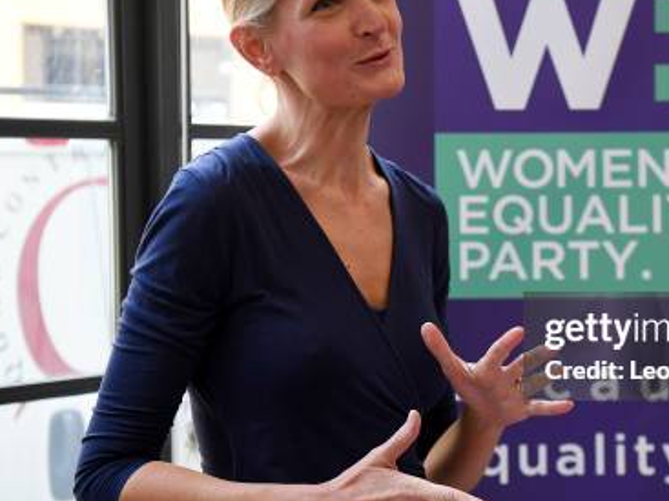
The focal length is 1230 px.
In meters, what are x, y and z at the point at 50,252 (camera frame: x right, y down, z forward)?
(-0.71, 0.00, 3.14)

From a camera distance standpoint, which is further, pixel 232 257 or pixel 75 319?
pixel 75 319

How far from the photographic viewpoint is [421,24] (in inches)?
99.3

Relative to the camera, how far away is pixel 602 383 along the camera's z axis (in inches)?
96.2

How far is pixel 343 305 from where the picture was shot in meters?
1.31

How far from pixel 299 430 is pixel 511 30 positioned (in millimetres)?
1410

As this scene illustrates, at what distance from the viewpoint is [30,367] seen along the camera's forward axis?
309 cm

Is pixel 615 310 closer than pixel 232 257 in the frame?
No

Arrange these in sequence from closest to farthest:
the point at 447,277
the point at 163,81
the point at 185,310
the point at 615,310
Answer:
the point at 185,310, the point at 447,277, the point at 615,310, the point at 163,81

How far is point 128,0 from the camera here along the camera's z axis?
123 inches

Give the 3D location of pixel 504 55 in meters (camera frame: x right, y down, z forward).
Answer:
(0.35, -0.40, 2.50)

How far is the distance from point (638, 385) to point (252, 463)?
52.7 inches

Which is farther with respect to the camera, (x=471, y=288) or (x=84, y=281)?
(x=84, y=281)

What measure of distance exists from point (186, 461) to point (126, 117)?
37.1 inches

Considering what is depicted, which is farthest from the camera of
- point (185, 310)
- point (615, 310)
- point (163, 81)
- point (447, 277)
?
point (163, 81)

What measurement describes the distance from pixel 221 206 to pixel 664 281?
4.68 feet

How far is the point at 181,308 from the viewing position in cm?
125

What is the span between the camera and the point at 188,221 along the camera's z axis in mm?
1267

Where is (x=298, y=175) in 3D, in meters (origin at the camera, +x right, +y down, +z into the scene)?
(-0.04, -0.08, 1.39)

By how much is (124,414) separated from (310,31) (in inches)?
17.8

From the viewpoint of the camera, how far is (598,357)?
2403mm

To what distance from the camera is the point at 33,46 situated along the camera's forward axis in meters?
3.07

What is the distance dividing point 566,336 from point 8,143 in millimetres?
1433
